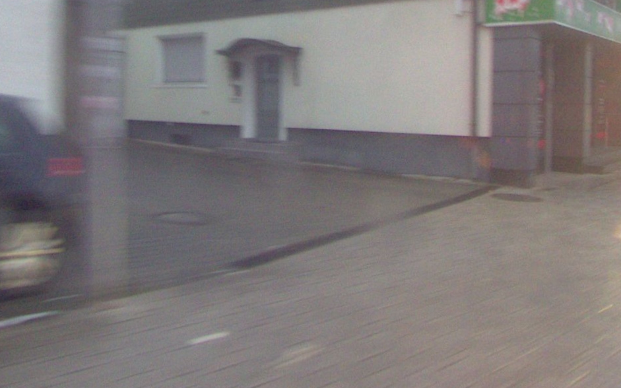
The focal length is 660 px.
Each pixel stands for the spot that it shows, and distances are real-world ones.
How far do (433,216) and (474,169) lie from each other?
4.78m

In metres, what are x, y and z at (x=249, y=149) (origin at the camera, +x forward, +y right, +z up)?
(15.24, -1.43, 0.99)

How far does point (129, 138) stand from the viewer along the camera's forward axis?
17986 mm

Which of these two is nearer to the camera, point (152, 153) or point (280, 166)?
point (280, 166)

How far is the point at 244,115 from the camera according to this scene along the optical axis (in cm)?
1599

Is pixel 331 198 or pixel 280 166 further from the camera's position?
pixel 280 166

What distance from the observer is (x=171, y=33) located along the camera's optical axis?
17.2 metres

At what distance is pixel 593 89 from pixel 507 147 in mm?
7771

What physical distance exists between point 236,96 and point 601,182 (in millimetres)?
7932

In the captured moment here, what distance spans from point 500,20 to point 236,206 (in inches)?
260

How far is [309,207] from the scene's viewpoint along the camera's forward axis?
8849mm

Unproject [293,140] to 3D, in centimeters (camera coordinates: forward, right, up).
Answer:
(1533, -42, 120)

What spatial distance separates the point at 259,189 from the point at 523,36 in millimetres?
5636

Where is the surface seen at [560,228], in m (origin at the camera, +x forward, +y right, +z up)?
(8.57, 2.95, -0.36)

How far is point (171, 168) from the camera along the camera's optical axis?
12668 millimetres

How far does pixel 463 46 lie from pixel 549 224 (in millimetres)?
5023

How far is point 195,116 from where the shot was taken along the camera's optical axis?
16924mm

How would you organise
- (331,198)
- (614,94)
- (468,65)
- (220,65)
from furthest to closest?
(614,94) > (220,65) > (468,65) > (331,198)

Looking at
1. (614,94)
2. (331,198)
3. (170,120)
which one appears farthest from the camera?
(614,94)

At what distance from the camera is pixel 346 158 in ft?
47.8

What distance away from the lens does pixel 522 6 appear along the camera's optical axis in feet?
41.1

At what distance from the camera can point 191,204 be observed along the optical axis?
8269 mm

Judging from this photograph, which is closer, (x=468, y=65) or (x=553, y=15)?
(x=553, y=15)
